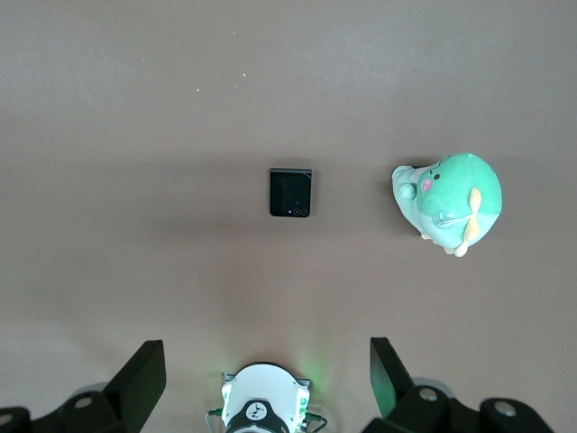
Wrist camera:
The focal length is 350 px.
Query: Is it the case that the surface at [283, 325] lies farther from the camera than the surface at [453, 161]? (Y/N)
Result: Y
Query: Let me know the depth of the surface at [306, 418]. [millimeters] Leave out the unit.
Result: 729
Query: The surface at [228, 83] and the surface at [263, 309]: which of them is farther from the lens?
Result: surface at [263, 309]
